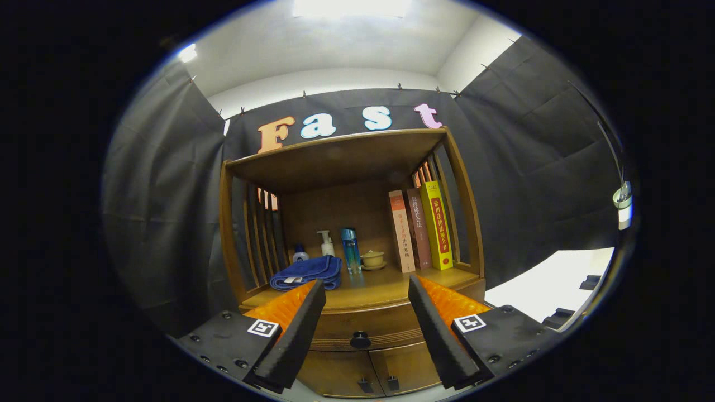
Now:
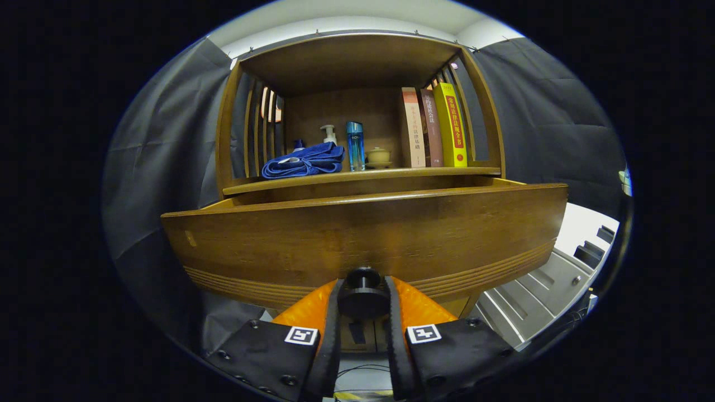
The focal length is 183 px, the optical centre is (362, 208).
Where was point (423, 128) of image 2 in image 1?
[411, 234]
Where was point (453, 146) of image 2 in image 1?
[439, 251]
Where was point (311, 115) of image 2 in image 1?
[306, 214]
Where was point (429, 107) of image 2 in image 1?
[416, 210]
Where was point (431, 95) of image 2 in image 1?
[418, 196]
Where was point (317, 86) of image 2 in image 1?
[309, 186]
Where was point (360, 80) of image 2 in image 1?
[348, 179]
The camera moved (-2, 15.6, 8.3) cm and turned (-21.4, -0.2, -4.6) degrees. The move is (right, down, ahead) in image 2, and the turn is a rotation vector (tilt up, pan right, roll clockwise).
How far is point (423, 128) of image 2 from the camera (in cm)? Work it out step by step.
In image 1: (411, 234)
Lens distortion: too large to triangulate
Depth ≈ 45.6 cm
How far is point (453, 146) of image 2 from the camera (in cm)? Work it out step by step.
In image 1: (439, 251)
Lens distortion: too large to triangulate
Depth ≈ 39.2 cm
